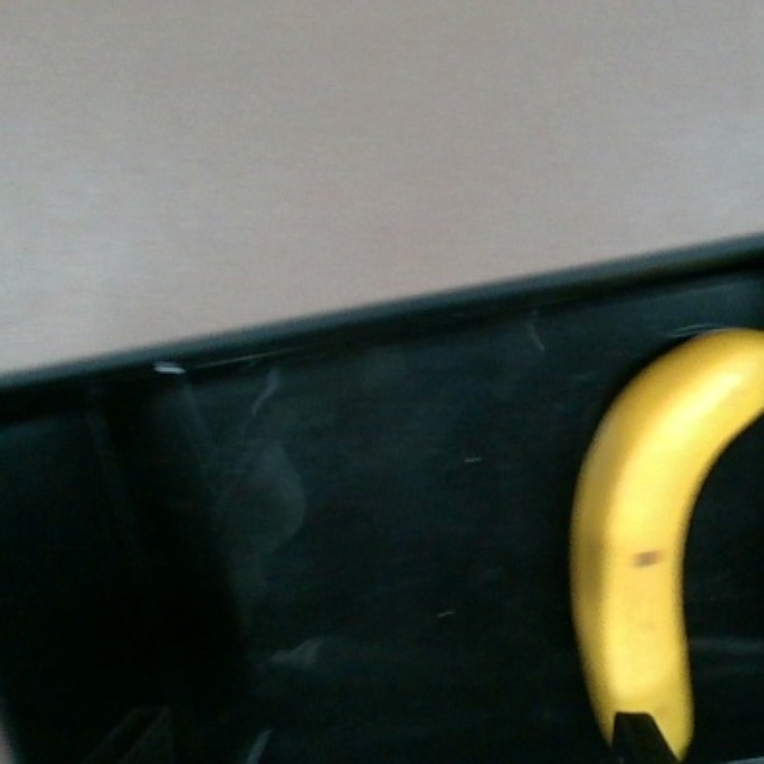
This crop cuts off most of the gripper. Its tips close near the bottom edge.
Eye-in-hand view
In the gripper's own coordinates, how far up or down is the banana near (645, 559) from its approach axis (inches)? up 0.8 inches
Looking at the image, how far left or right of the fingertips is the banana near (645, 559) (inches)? right 3.3 inches
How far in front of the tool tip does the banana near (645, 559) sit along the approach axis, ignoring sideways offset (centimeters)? roughly 10.7 centimeters
